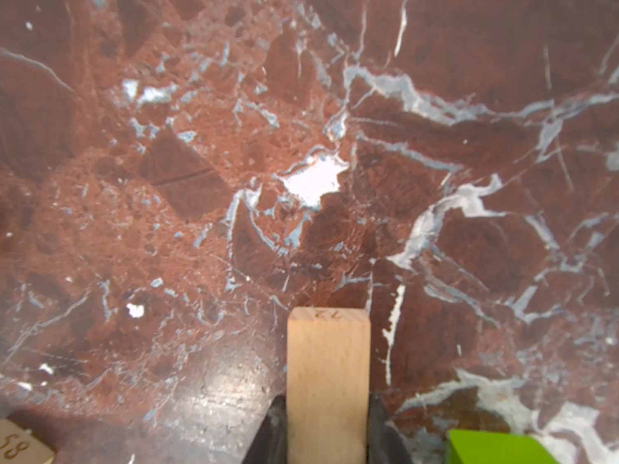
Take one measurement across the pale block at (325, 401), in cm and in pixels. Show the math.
Real span ≈ 2.5 cm
Edge pixels: (286, 401), (368, 402)
Apparent span = √((368 − 286)² + (402 − 401)²) = 82 px
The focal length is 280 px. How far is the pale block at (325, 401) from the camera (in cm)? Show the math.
Distance = focal length × real span ÷ apparent span = 280 × 2.5 ÷ 82 = 8.5 cm
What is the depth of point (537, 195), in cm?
9.0
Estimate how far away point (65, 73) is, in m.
0.099
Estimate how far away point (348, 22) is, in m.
0.091
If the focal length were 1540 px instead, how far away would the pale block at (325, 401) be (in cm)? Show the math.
Distance = focal length × real span ÷ apparent span = 1540 × 2.5 ÷ 82 = 47.0 cm
